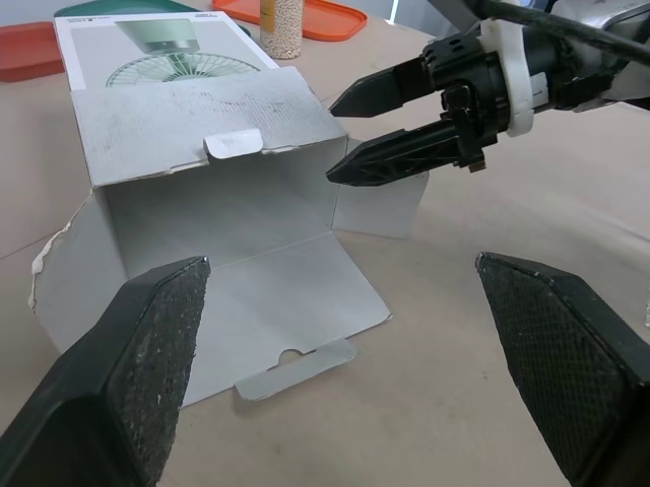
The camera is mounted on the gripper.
In this picture, how far from the camera is point x=225, y=357, in centimeters?
Answer:
21.8 cm
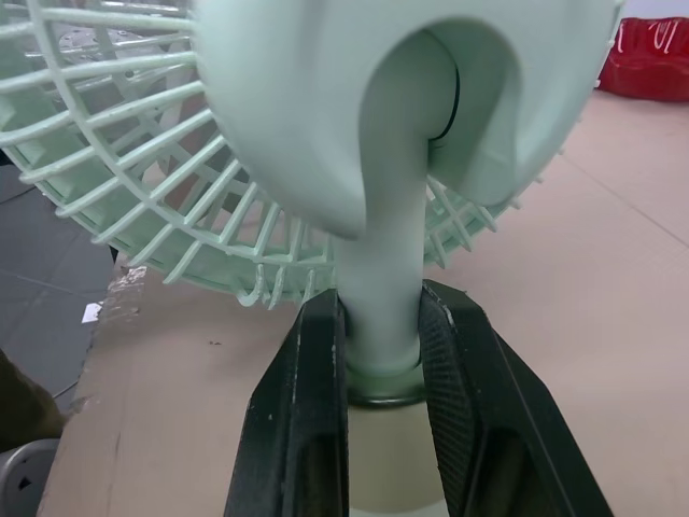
In this picture, how far from the camera is point x=135, y=379, in centimeters?
Answer:
22.5 cm
